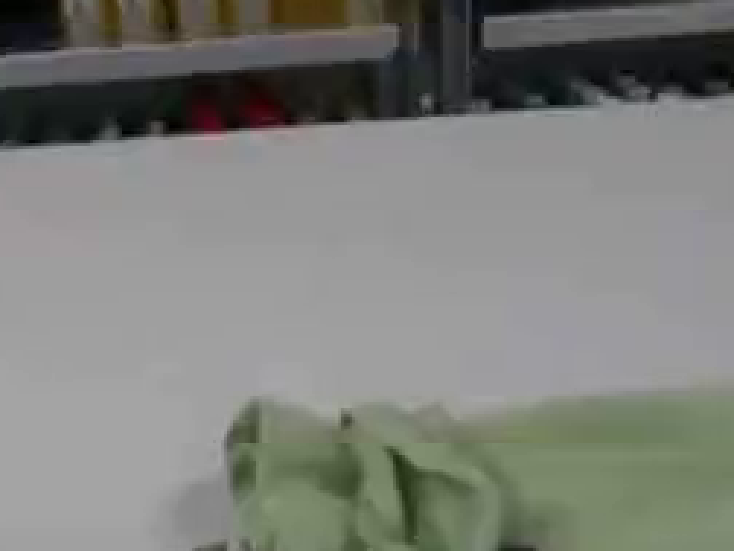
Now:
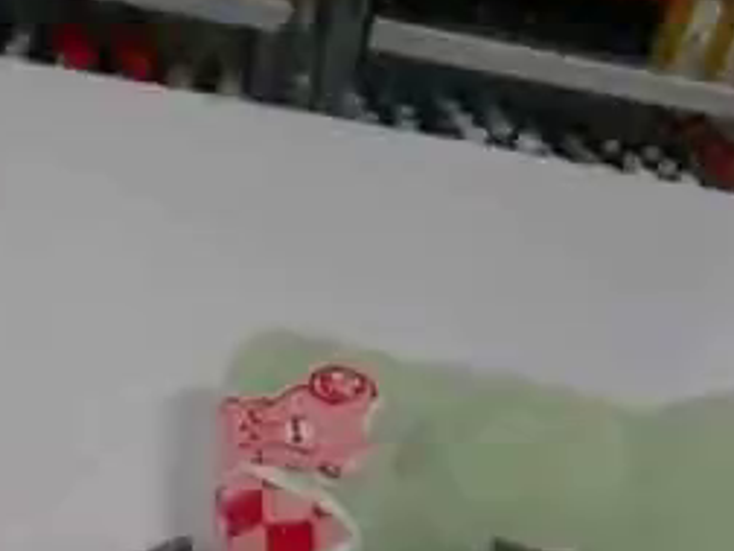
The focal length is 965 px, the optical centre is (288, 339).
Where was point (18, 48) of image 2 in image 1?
[152, 132]
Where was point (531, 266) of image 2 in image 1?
[684, 211]
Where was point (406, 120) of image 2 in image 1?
[532, 108]
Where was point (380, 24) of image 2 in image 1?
[488, 23]
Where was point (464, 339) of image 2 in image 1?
[627, 294]
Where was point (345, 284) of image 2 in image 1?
[497, 268]
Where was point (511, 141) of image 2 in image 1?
[646, 101]
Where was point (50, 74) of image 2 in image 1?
[187, 146]
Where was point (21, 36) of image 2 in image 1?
[154, 123]
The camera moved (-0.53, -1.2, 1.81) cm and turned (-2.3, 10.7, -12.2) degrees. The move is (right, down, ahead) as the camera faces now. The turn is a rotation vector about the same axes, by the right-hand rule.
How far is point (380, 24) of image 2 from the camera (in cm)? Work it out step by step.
Match in image 1: (488, 23)
Lens distortion: small
Without the rotation = (488, 23) rotated by (2.3, -10.7, 12.2) degrees = (373, 19)
Disparity in x = 373 - 380 = -7 px, too small to triangulate
Depth by eye ~ 125.7 cm
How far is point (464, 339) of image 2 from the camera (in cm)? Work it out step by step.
Match in image 1: (627, 294)
Lens distortion: small
Without the rotation = (627, 294) rotated by (2.3, -10.7, 12.2) degrees = (442, 309)
Disparity in y = 309 - 339 = -30 px
Pixels from centre = 309 - 339 = -30 px
Depth = (focal length * move down - pixels from centre * move ahead) / disparity = (965 * (-1.2) - (-30) * 1.81) / (-30) = (-1158 - (-54.3)) / (-30) = -1103.7 / (-30) = 36.8 cm
